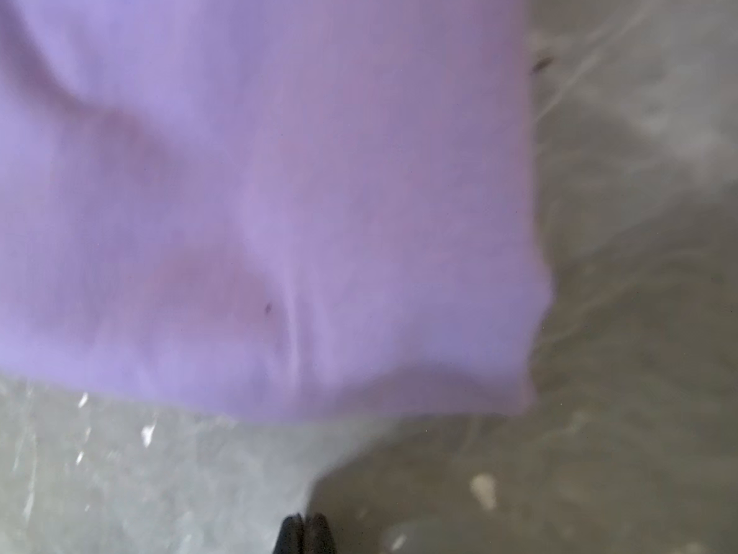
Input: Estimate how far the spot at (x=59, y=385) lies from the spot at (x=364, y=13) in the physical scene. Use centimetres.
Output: ~12.4 cm
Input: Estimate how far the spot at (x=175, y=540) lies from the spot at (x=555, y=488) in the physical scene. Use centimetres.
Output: ~9.4 cm
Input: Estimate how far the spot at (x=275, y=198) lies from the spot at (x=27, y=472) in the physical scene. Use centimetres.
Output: ~12.4 cm
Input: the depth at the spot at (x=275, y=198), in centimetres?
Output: The spot at (x=275, y=198) sits about 8.7 cm away.
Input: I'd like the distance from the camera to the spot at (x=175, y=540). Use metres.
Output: Roughly 0.104 m from the viewpoint.
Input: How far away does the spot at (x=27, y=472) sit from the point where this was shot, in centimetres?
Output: About 11.8 cm.
